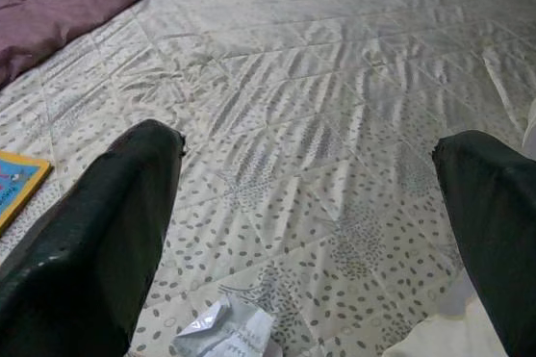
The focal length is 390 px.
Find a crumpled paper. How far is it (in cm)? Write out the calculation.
Pixel: (225, 332)
Endpoints: (187, 326), (271, 326)
Apparent size = 271 - 187 = 84 px
Real size ~ 8.3 cm
Depth = focal length * real size / apparent size = 390 * 8.3 / 84 = 38.5 cm
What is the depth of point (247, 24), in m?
0.846
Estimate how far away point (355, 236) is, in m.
0.495
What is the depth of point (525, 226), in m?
0.067
